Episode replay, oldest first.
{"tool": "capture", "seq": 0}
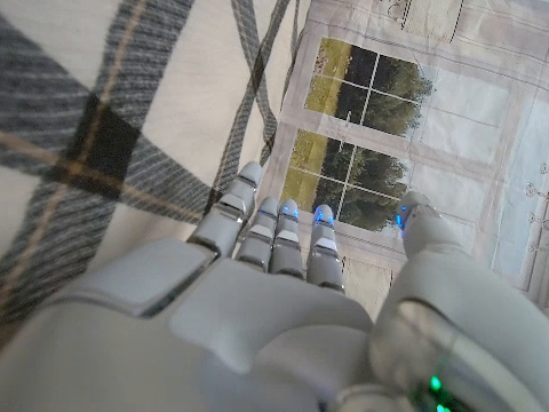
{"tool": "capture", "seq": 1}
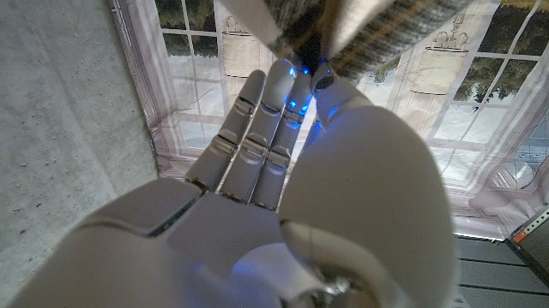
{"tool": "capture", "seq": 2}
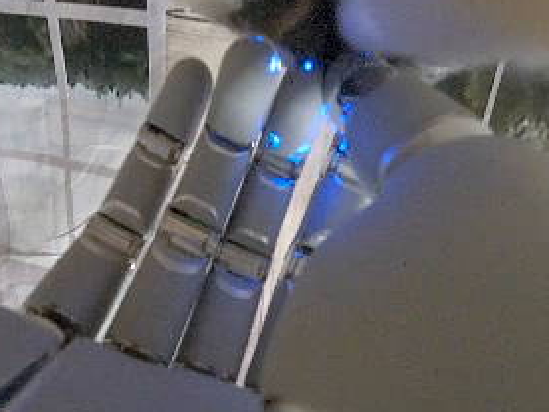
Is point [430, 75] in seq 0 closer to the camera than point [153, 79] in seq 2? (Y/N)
N
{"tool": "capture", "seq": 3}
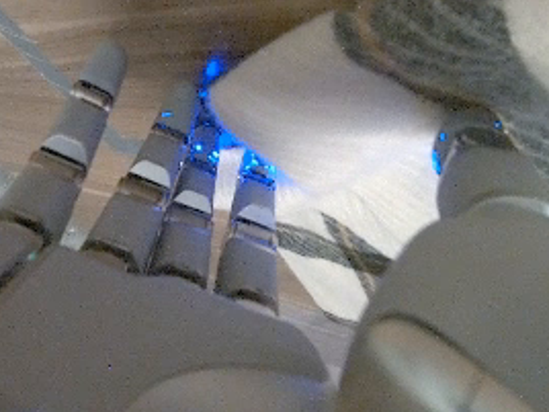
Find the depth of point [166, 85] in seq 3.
190 mm
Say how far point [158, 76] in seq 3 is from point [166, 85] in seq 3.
5 mm
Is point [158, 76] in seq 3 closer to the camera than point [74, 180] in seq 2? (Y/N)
Y
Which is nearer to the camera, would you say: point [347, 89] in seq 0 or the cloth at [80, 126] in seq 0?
the cloth at [80, 126] in seq 0
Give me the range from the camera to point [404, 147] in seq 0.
504 mm
